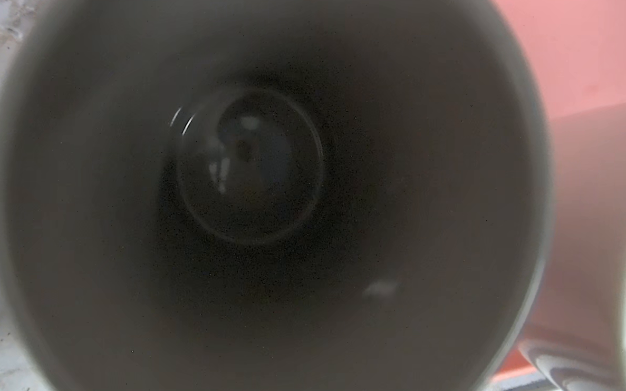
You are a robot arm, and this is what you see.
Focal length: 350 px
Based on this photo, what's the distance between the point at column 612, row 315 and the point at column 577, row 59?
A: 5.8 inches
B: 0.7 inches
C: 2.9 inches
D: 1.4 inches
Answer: A
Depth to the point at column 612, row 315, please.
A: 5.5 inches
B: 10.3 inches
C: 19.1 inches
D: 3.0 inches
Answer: D
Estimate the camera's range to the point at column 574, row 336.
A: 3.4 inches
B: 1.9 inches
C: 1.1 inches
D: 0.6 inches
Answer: A
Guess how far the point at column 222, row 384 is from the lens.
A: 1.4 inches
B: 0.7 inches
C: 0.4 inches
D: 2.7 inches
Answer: D
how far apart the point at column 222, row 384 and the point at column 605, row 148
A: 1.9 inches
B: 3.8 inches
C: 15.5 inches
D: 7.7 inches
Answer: B
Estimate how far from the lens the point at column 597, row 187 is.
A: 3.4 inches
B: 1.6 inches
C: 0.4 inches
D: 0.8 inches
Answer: A
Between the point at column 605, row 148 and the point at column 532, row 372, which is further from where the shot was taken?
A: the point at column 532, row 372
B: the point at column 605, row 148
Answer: A
